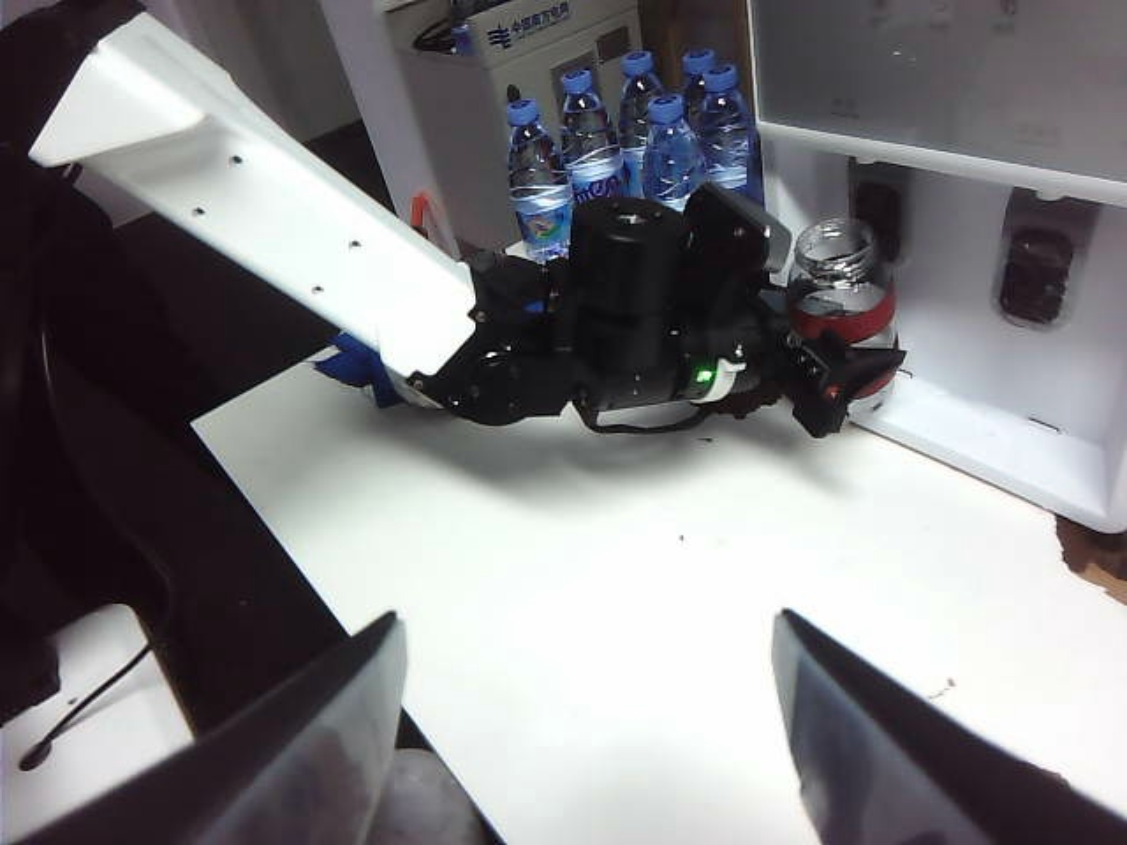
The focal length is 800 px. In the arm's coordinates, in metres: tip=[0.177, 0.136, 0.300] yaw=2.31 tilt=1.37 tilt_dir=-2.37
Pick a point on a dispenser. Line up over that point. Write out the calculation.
Dispenser: pixel (950, 88)
Going straight down, the gripper lands: below the image
Error right in the image ~ 0.169 m
Error up in the image ~ 0.350 m
Image right, in the arm's axes = (cos(yaw), sin(yaw)) = (cos(2.31), sin(2.31)) = (-0.674, 0.739)
Image up, in the arm's axes = (-sin(yaw), cos(yaw)) = (-0.739, -0.674)
Move = error right * image right + error up * image up = 0.169 * (-0.674, 0.739) + 0.350 * (-0.739, -0.674) = (-0.373, -0.111) m
New position = tip + move = (0.177, 0.136) + (-0.373, -0.111) = (-0.196, 0.025) m
Distance to move = sqrt((-0.373)**2 + (-0.111)**2) = 0.389 m
Lined up already (within 0.02 m)? 0.389 >= 0.02, so no
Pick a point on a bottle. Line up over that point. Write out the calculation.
Bottle: pixel (840, 264)
Going straight down, the gripper lands: below the image
Error right in the image ~ 0.127 m
Error up in the image ~ 0.366 m
Image right, in the arm's axes = (cos(yaw), sin(yaw)) = (cos(2.31), sin(2.31)) = (-0.674, 0.739)
Image up, in the arm's axes = (-sin(yaw), cos(yaw)) = (-0.739, -0.674)
Move = error right * image right + error up * image up = 0.127 * (-0.674, 0.739) + 0.366 * (-0.739, -0.674) = (-0.356, -0.153) m
New position = tip + move = (0.177, 0.136) + (-0.356, -0.153) = (-0.179, -0.017) m
Distance to move = sqrt((-0.356)**2 + (-0.153)**2) = 0.387 m
Lined up already (within 0.02 m)? 0.387 >= 0.02, so no
